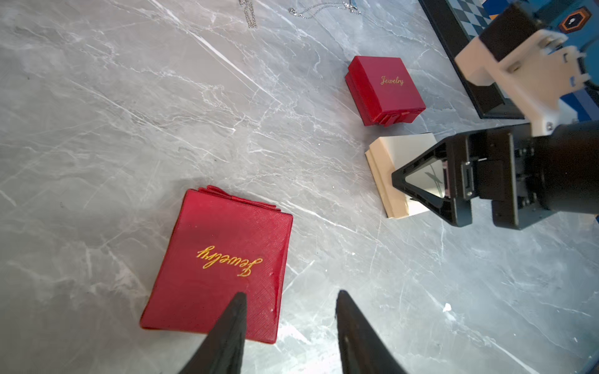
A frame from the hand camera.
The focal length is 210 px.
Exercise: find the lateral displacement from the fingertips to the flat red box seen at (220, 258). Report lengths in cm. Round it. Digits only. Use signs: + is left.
+5
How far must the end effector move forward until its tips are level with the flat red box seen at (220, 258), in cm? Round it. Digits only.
5
